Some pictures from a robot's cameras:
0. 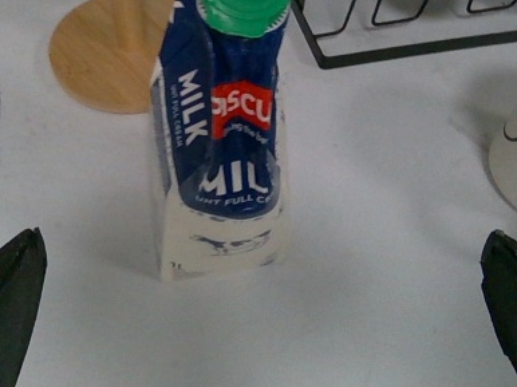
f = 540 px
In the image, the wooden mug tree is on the left.
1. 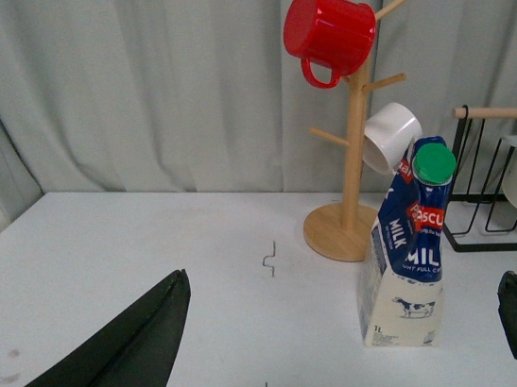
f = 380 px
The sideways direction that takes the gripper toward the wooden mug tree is right.
